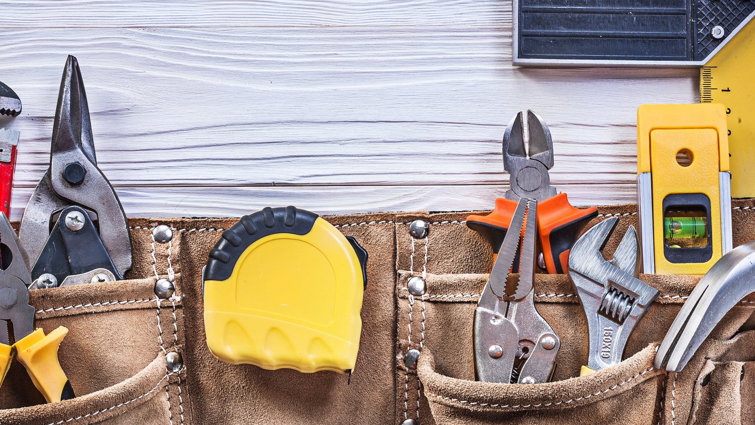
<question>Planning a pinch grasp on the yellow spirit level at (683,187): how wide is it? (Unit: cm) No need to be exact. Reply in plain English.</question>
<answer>The width across the yellow spirit level at (683,187) works out to 4 cm.</answer>
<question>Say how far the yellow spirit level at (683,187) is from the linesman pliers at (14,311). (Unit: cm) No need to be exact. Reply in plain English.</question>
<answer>The actual distance between the yellow spirit level at (683,187) and the linesman pliers at (14,311) is close to 31 cm.</answer>
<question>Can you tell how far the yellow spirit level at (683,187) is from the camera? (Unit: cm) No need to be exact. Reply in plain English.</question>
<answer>From the lens, the yellow spirit level at (683,187) is about 36 cm away.</answer>
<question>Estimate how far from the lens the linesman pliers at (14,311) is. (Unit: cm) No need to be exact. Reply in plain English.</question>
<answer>The linesman pliers at (14,311) sits 34 cm from the camera.</answer>
